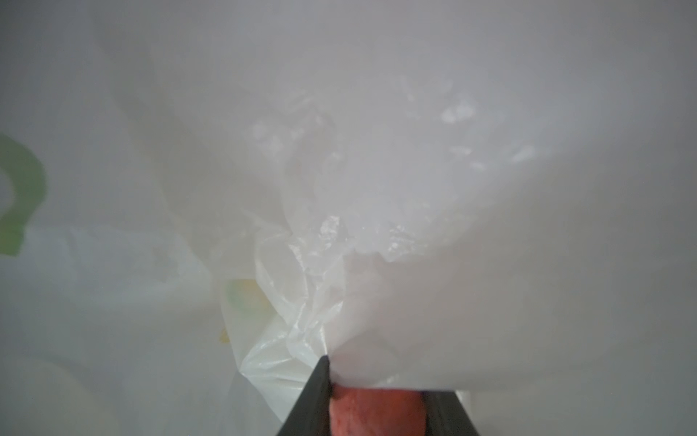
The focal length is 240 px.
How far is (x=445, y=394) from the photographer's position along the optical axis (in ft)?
0.222

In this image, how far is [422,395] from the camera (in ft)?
0.218

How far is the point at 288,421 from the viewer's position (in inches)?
2.42
